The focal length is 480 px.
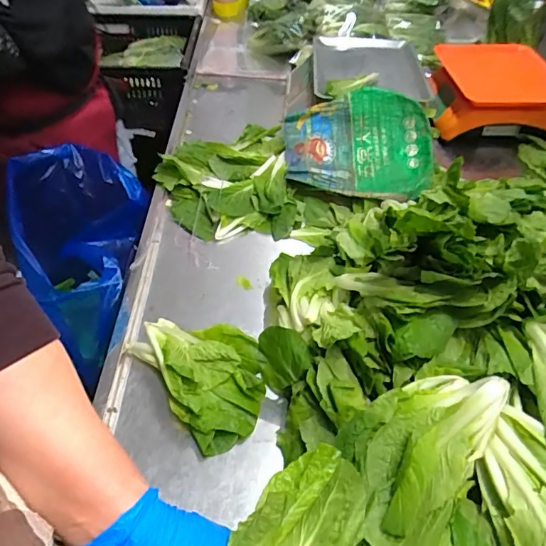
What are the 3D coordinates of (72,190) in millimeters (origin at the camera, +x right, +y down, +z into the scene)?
(-380, -155, 915)

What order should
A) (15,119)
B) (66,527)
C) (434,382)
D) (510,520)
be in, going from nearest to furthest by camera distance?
(66,527), (510,520), (434,382), (15,119)

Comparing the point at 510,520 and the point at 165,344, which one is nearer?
the point at 510,520

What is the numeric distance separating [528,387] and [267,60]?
3.612 ft

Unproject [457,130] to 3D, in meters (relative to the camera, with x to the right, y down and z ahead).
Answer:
(0.387, -0.299, 1.015)

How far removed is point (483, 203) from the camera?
76.0 centimetres

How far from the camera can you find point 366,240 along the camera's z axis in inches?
27.63

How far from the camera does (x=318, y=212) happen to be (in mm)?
863

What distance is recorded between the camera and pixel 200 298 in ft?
2.484

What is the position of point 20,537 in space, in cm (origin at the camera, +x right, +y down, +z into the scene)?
(-14.6, 15.3, 28.0)

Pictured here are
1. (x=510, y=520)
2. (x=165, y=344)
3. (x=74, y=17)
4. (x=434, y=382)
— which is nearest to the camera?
(x=510, y=520)

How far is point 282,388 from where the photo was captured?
600 mm

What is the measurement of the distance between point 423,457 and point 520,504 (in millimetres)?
84

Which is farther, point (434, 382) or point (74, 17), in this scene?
point (74, 17)

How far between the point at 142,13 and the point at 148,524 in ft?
5.206

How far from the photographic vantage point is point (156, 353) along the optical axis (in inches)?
24.43

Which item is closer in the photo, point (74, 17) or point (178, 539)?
point (178, 539)

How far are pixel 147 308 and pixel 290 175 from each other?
377mm

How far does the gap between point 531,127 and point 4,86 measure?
998 millimetres

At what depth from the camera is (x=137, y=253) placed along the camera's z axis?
786 millimetres

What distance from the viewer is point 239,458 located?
567 millimetres

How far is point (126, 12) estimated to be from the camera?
1.540m

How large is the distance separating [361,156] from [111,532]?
78.5 centimetres
